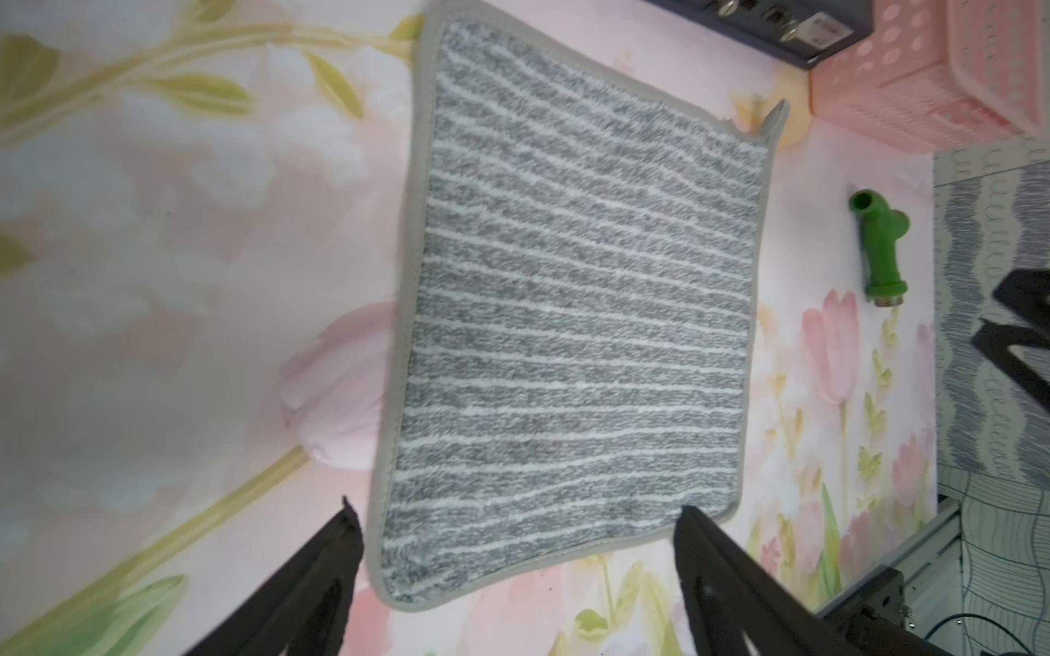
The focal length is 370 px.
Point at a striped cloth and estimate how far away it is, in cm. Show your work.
Position in the image: (574, 379)
Edges: (554, 558), (600, 77)
Apparent span = sqrt((600 - 554)^2 + (558 - 77)^2) = 483 px
Physical span ≈ 24.9 cm
Depth = focal length * physical span / apparent span = 370 * 24.9 / 483 = 19.1 cm
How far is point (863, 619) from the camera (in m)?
0.324
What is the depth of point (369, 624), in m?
0.154
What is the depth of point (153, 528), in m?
0.123
